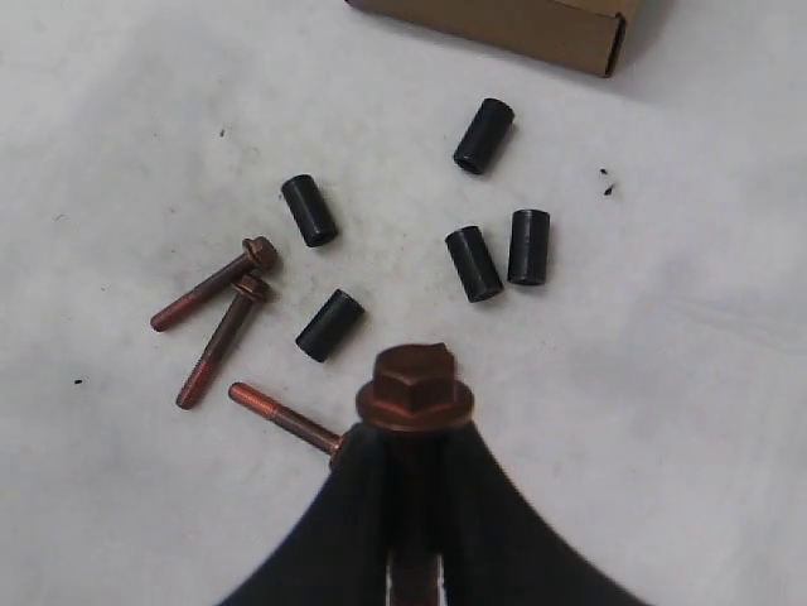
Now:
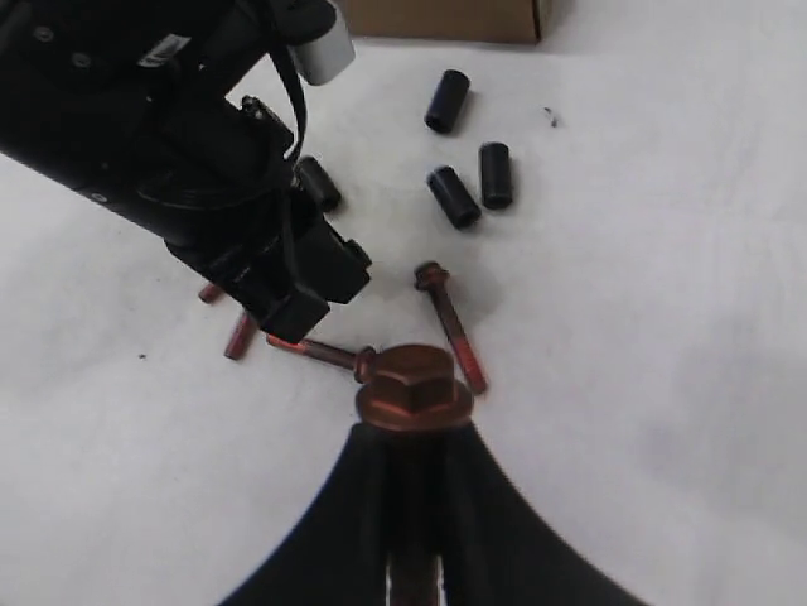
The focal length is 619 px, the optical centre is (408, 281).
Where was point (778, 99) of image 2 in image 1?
out of view
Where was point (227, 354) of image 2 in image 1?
[179, 401]
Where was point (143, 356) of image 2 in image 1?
[78, 381]
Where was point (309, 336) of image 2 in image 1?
[279, 396]
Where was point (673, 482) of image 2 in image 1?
out of view
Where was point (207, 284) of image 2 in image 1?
[163, 308]
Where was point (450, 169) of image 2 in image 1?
[476, 228]
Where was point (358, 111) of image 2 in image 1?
[372, 119]
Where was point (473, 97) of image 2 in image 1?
[515, 133]
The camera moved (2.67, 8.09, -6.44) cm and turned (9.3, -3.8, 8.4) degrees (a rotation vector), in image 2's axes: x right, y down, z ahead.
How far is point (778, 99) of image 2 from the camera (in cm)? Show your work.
In image 1: out of view, so can't triangulate
Estimated depth ≈ 32.7 cm
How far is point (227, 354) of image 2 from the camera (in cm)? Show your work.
In image 1: (179, 401)
Lens distortion: small
Without the rotation = (179, 401) rotated by (-9.3, 3.8, -8.4) degrees = (242, 536)
Disparity in y = 536 - 354 = 182 px
Pixels from centre = 536 - 281 = 255 px
Depth = (focal length * move down - pixels from centre * move ahead) / disparity = (619 * 8.09 - 255 * (-6.44)) / 182 = (5007.71 - (-1642.2)) / 182 = 6649.91 / 182 = 36.5 cm
